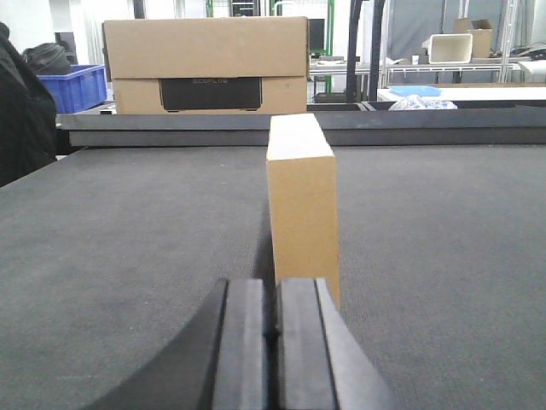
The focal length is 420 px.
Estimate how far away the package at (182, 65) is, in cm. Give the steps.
Physical span ≈ 46.1 cm
Opposite edges: (110, 65), (307, 65)
Span in the image = 307 - 110 = 197 px
Depth = focal length * physical span / span in the image = 420 * 46.1 / 197 = 98.3 cm
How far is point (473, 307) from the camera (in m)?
0.391
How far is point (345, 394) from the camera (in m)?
0.075
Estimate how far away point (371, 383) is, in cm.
7.9
